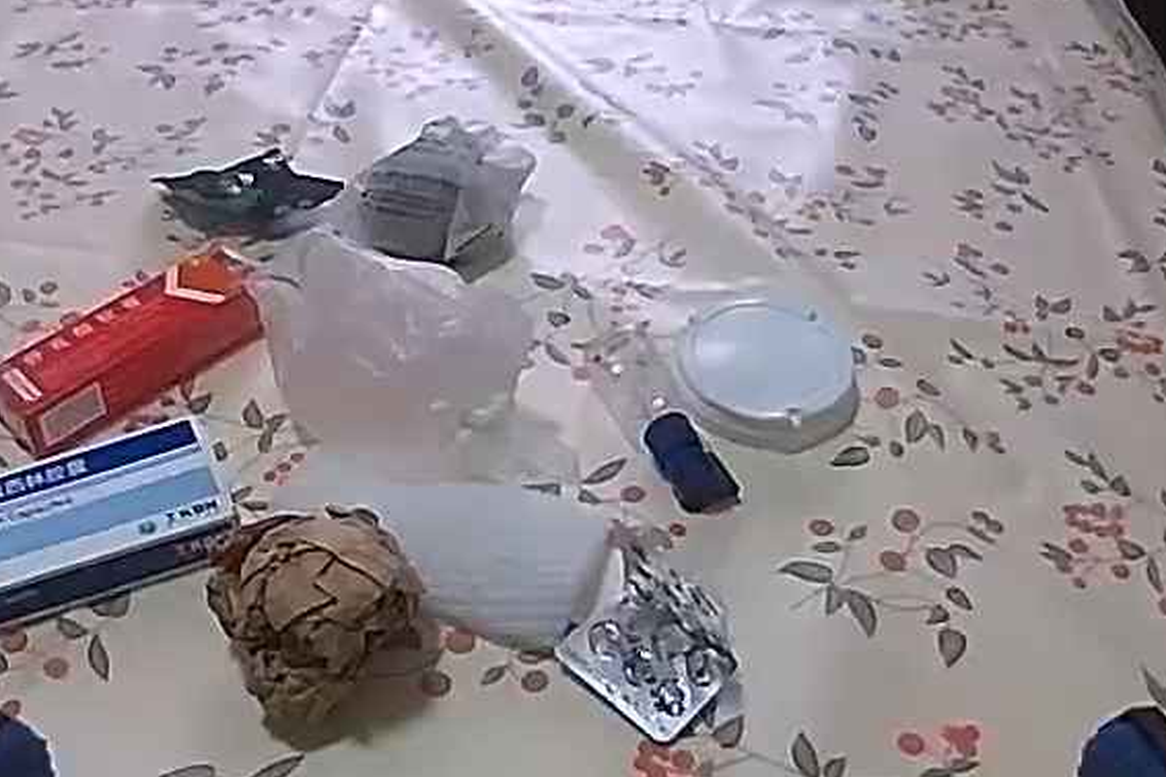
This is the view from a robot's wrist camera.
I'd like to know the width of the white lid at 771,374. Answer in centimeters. About 8.2cm across.
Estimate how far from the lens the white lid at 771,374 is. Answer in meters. Somewhere near 0.563m.
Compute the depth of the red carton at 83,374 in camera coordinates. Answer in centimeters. Around 54.0cm.
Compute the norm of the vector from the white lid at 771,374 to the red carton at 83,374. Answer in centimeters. Somewhere around 30.8cm.
